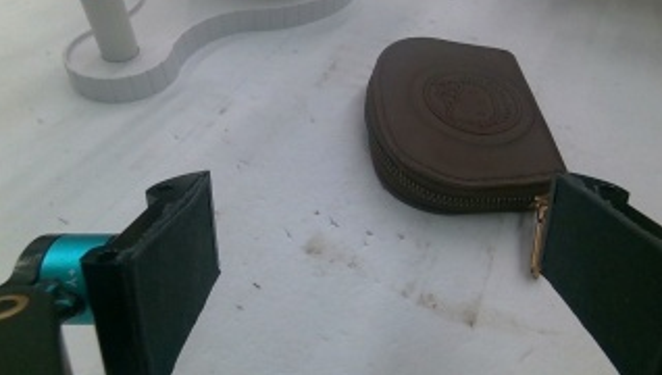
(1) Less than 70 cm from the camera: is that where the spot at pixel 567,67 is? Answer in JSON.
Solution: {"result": true}
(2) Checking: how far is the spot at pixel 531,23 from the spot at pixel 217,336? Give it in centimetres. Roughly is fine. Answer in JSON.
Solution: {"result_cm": 30}
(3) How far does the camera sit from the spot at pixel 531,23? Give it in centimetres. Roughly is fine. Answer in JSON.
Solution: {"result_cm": 33}
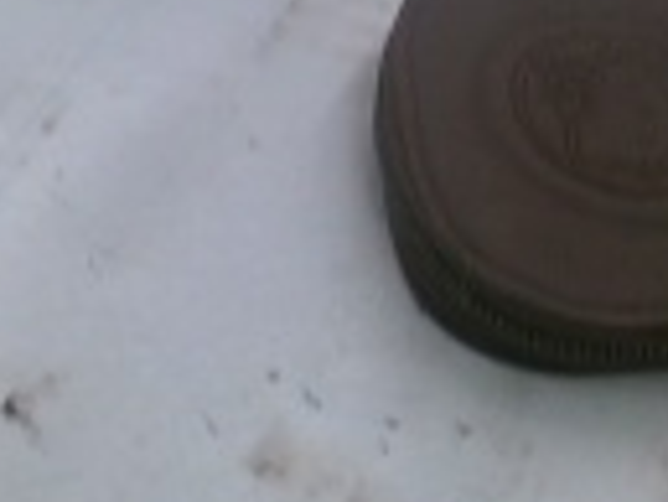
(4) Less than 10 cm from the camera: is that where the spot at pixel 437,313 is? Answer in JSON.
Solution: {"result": false}
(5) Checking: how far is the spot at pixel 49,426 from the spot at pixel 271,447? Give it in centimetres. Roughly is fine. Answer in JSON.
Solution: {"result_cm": 4}
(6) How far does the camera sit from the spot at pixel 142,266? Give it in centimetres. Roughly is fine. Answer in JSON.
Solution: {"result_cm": 24}
